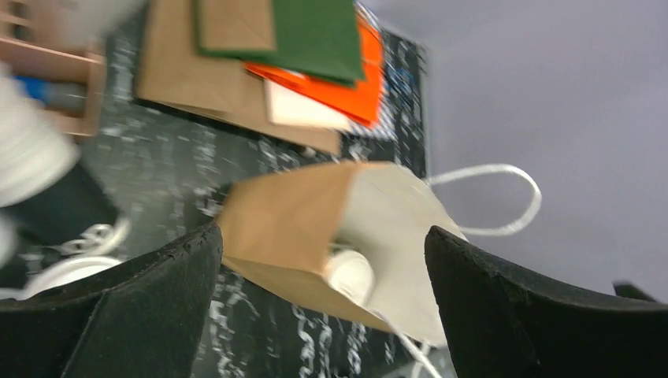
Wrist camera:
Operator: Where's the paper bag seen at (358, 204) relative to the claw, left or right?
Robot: I'm going with right.
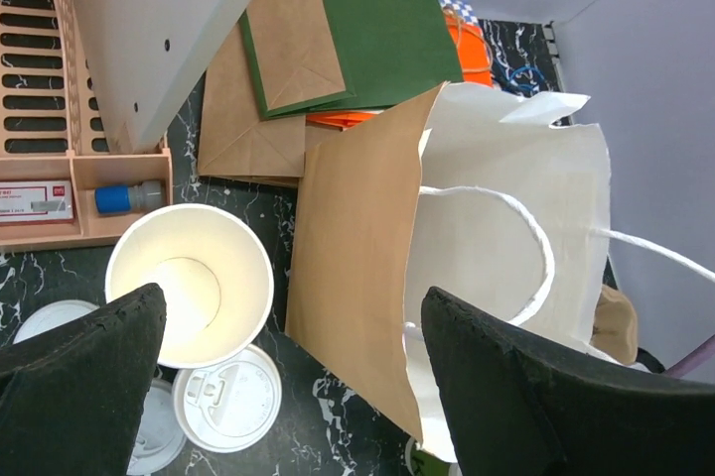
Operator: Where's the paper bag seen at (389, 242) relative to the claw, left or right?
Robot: I'm going with right.
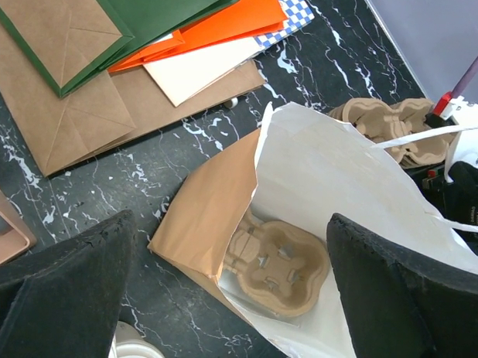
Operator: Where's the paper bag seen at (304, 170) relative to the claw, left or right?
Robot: I'm going with right.
